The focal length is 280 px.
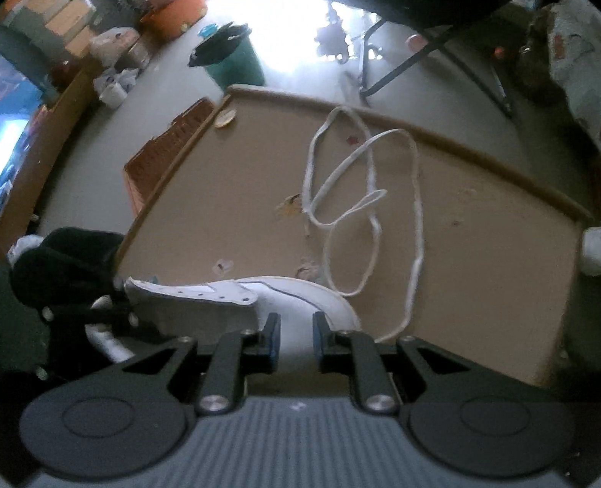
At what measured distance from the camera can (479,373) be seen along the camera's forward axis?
0.196ft

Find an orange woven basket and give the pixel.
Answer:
(167,157)

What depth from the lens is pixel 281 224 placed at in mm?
277

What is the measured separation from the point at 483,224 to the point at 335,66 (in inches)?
42.57

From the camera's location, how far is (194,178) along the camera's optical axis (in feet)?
1.094

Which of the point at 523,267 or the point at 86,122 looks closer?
the point at 523,267

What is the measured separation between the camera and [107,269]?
311mm

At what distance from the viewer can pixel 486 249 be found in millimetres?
216

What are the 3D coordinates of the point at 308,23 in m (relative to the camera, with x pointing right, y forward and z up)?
(0.050, 1.225, 1.231)

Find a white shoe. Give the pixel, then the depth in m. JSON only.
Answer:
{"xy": [297, 298], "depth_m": 0.181}

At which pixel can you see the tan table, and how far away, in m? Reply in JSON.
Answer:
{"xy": [244, 188], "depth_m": 0.305}

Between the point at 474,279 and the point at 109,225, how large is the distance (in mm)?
1311

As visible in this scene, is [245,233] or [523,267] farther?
[245,233]

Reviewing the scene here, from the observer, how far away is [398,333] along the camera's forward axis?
0.700ft

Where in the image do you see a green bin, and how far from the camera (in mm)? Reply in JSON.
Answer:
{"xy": [232, 62], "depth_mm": 891}

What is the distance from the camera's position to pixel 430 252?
23.0 cm

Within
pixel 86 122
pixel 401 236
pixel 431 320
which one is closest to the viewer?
pixel 431 320

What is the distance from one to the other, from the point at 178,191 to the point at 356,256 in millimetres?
236

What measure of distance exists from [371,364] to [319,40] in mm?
1423

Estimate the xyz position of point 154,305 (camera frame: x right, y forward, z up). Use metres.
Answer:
(-0.112, 0.194, -0.047)

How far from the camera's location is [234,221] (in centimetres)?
29.4
